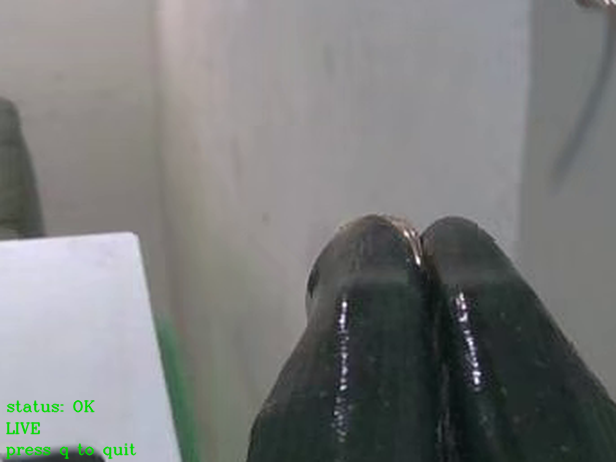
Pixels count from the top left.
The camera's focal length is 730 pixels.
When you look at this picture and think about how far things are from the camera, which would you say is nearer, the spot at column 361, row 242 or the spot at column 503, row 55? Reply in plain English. Between the spot at column 361, row 242 and the spot at column 503, row 55, the one closer to the camera is the spot at column 361, row 242.
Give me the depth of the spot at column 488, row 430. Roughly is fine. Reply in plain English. The image puts the spot at column 488, row 430 at a depth of 0.06 meters.
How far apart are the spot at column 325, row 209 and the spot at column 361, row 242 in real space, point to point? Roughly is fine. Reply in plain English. The spot at column 325, row 209 and the spot at column 361, row 242 sit about 0.42 meters from each other.
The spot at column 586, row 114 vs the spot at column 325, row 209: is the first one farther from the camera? Nope
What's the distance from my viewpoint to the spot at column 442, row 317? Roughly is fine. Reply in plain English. The z-distance from the camera to the spot at column 442, row 317 is 0.07 meters.
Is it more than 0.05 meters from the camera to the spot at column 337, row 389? Yep
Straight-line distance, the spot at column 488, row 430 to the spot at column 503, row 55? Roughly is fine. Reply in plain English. The vector from the spot at column 488, row 430 to the spot at column 503, row 55 has a length of 0.21 meters.
